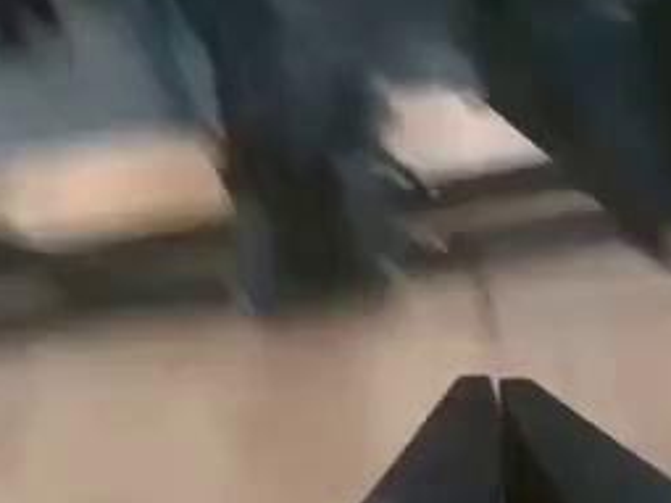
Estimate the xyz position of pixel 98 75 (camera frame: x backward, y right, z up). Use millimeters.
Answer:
(-2362, -624, 468)

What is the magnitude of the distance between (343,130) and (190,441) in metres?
0.226

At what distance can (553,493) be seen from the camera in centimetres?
7.6

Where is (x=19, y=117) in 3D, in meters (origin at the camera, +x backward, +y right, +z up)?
(-2.304, -0.810, 0.345)

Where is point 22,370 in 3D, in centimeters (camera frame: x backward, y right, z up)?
(-63.6, -22.4, -8.6)

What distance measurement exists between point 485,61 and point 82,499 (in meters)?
0.429

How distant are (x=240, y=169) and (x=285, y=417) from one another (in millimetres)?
164

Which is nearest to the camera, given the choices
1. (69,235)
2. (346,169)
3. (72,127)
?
(346,169)

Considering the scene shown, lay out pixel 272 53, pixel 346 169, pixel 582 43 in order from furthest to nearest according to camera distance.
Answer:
pixel 346 169, pixel 272 53, pixel 582 43

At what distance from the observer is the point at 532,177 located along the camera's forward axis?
2.140 feet

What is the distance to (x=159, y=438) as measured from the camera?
0.575 metres

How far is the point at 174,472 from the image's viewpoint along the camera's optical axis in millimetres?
556

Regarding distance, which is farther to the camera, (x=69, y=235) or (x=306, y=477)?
(x=69, y=235)

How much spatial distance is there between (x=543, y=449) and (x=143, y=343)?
1.876 feet

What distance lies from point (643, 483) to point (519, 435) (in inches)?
0.63

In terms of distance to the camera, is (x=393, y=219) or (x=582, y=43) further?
(x=393, y=219)

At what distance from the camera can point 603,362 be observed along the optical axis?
382 mm

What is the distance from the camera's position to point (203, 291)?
2.088 ft

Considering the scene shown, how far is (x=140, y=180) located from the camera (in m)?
0.748

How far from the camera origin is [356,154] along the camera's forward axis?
59.2 cm

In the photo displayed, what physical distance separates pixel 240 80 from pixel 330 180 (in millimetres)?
95

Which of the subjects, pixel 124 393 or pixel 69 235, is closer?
pixel 124 393

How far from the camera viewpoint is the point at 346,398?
0.569m
